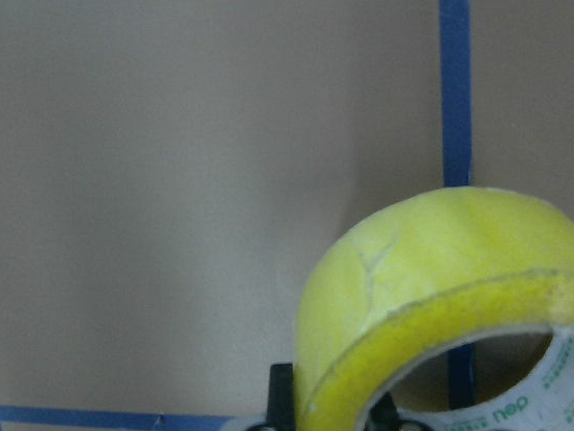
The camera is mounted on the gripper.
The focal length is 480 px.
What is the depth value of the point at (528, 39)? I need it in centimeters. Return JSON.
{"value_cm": 16.0}
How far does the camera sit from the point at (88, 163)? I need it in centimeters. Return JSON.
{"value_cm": 20.7}
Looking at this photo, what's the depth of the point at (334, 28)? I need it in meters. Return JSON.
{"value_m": 0.173}
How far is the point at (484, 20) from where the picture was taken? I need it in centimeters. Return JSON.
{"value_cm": 16.1}
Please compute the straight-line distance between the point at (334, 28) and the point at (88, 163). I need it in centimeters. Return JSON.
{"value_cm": 11.6}
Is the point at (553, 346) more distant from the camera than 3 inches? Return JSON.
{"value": true}
